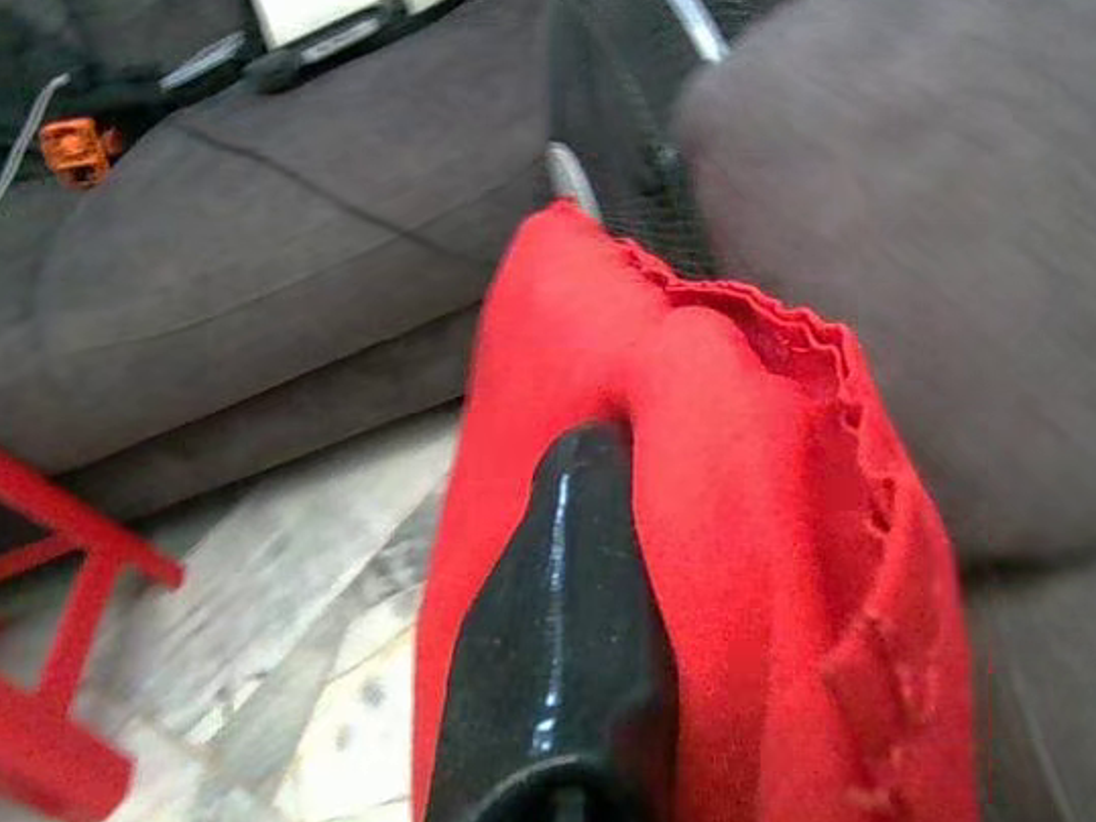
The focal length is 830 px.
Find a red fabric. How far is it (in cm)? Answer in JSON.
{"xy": [789, 527], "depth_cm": 6.6}
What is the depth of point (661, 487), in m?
0.07
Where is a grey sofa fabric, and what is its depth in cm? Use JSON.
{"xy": [287, 232], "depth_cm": 83.6}
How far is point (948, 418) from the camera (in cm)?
26.7
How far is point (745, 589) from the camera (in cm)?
6.4
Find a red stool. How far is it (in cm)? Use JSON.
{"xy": [17, 745], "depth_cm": 79.8}
